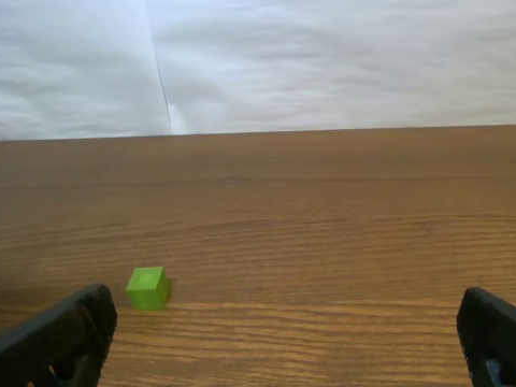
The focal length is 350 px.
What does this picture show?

A small green cube sits on a brown wooden surface in front of a white backdrop, with dark gripper fingers at the lower left and right edges.

will need to grip the green cube located at column 147, row 287, how wide is it
(in mm)

37 mm

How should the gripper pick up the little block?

Center the open fingers around it and close gently on two opposite sides.

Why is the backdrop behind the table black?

It isn't black; it's white.

